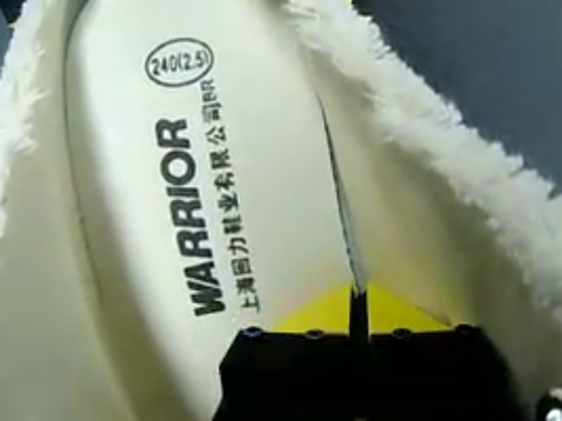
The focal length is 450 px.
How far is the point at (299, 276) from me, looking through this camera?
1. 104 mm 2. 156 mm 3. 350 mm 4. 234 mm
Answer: 1
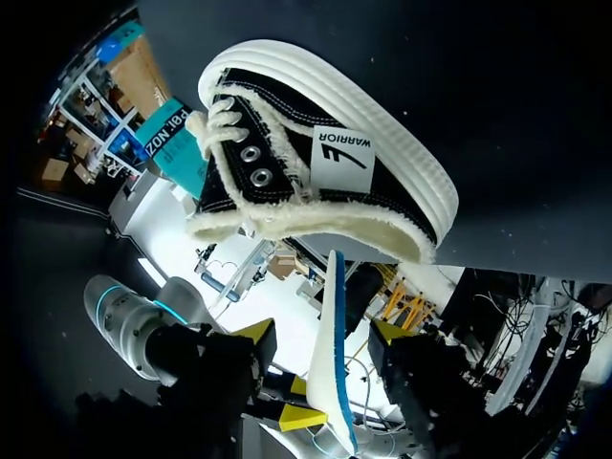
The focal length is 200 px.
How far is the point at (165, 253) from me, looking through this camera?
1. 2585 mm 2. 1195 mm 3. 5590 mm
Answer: 1
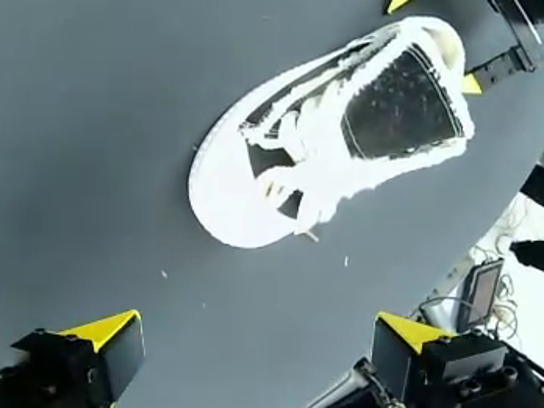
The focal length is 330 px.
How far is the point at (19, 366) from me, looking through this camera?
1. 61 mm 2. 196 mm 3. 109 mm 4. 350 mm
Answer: 1
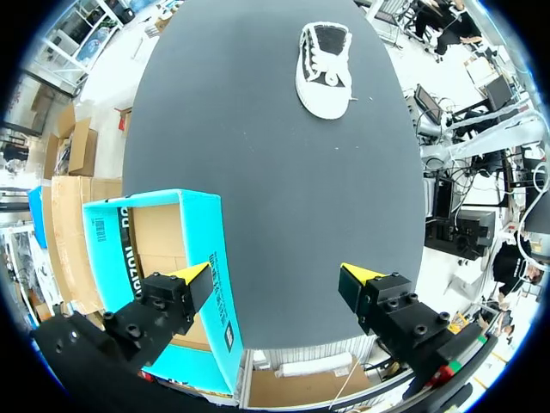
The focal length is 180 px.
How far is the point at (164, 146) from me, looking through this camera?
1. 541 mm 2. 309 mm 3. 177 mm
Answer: 2
